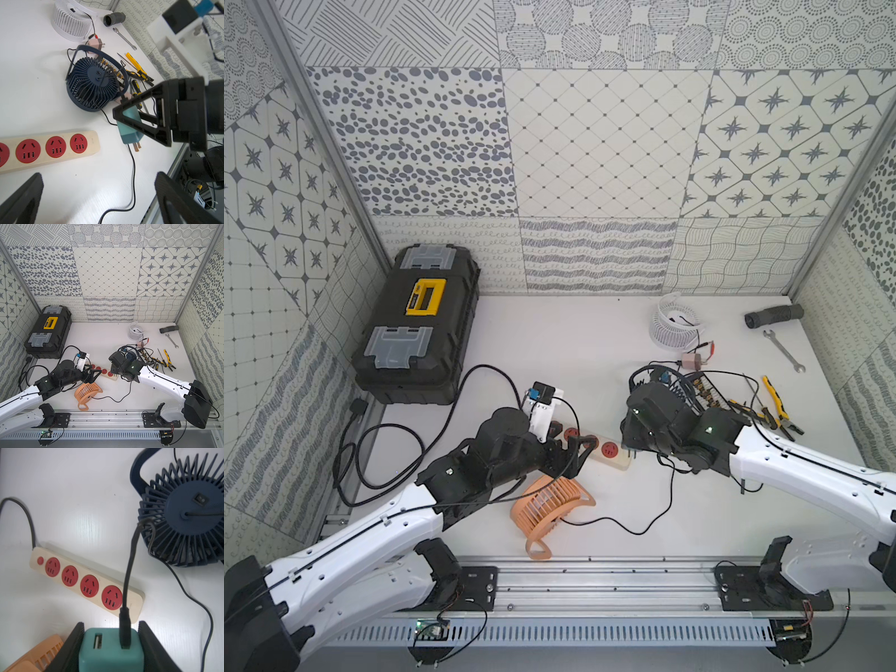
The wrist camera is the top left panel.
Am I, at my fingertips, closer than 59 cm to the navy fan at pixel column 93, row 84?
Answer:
yes
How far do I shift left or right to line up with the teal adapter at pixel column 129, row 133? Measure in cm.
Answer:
right 4.7 cm
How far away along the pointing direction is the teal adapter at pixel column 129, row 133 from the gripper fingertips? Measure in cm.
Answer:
around 9.8 cm
